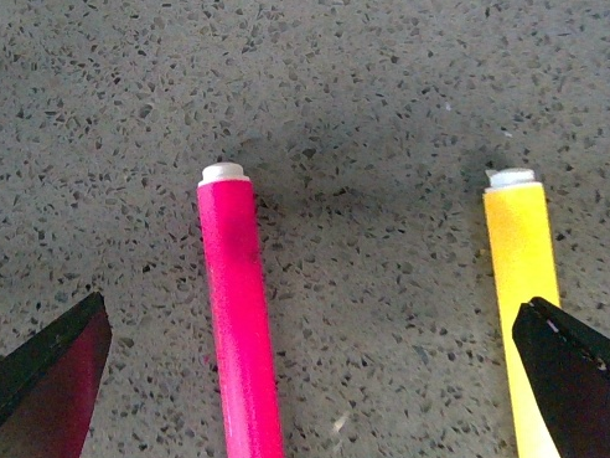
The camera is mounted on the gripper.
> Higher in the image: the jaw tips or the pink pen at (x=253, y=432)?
The jaw tips
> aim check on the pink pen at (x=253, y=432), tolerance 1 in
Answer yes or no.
No
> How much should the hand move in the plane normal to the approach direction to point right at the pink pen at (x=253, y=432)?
Left by 0.4 in; down by 1.9 in
